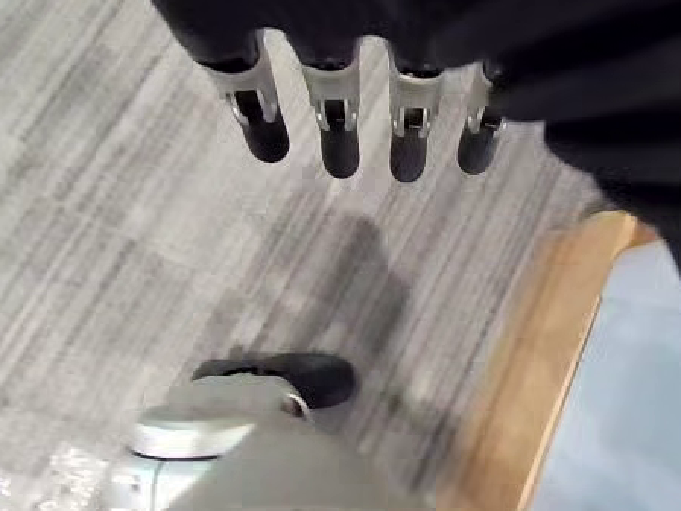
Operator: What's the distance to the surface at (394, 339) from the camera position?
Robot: Looks like 56.6 centimeters.
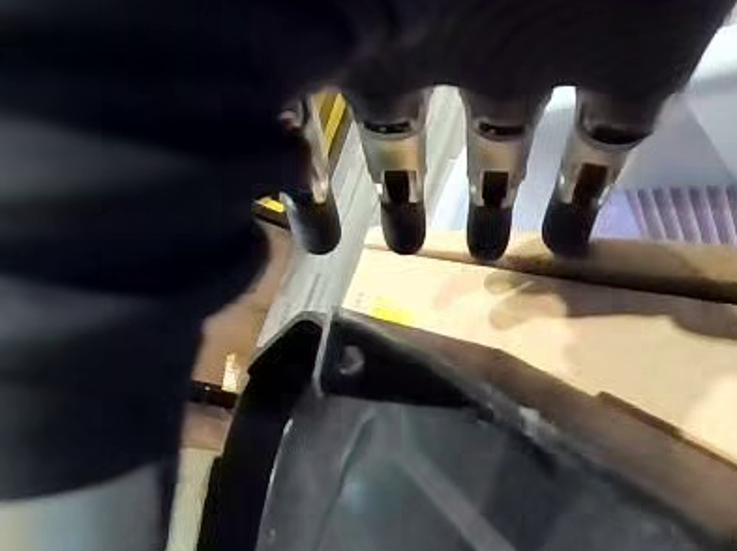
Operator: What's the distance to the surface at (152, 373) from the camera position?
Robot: Looks like 6.1 centimeters.
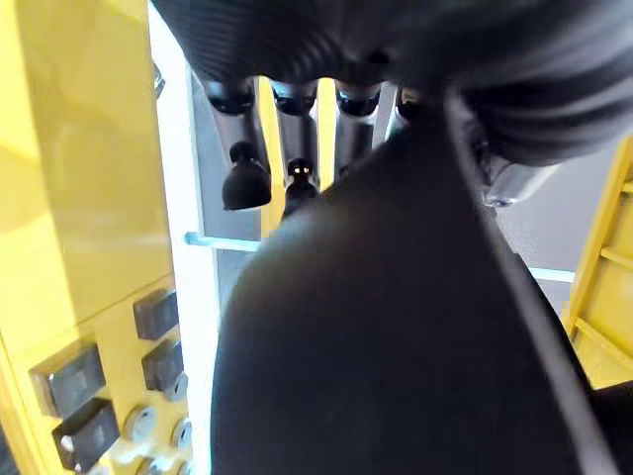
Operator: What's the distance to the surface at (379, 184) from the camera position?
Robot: Looks like 6.2 centimeters.
